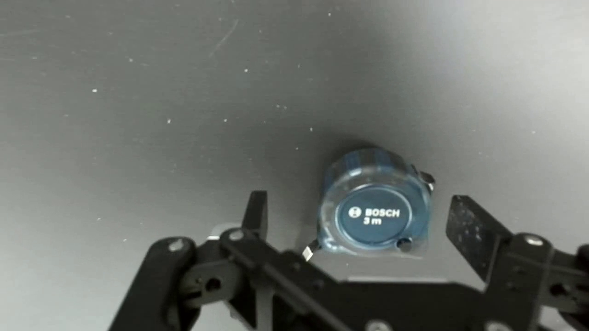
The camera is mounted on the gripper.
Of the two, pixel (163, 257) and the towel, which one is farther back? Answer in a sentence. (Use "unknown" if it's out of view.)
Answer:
unknown
